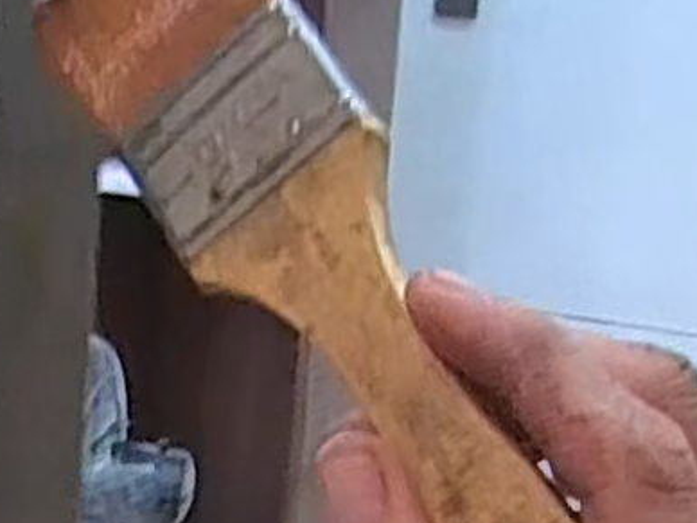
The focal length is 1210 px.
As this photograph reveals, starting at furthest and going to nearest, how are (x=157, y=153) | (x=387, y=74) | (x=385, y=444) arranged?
(x=387, y=74)
(x=157, y=153)
(x=385, y=444)

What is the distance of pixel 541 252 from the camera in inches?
96.46

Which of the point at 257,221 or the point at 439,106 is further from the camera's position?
the point at 439,106

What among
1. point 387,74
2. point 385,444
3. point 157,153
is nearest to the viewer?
point 385,444

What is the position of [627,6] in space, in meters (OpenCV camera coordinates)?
(0.514, -0.469, 2.247)

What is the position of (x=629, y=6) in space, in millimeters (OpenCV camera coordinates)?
(517, -469, 2247)

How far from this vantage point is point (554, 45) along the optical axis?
231.6cm

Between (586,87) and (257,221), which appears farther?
(586,87)

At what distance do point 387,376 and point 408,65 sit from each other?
2.184 m

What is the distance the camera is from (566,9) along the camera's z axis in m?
2.285

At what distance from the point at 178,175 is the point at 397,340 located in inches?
2.14

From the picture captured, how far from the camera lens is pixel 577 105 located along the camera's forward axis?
234.5 centimetres

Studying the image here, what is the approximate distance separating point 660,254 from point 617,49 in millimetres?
407

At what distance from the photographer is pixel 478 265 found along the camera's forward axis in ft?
8.172

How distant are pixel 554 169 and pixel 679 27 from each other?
0.358m

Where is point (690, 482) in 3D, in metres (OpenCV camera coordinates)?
(0.052, 0.034, 0.184)

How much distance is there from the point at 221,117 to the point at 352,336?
49 millimetres

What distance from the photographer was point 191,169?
0.227m

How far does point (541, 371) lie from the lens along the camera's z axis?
0.619ft

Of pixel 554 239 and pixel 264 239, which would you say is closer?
pixel 264 239

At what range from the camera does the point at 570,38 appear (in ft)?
7.567

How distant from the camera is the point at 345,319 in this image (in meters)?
0.210
